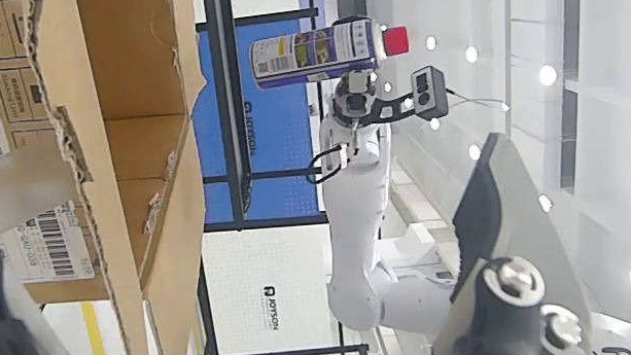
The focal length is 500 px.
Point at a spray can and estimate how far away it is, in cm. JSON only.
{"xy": [342, 47], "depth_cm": 59.4}
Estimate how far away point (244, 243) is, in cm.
358.2
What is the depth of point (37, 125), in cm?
28.3
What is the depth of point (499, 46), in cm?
562.3
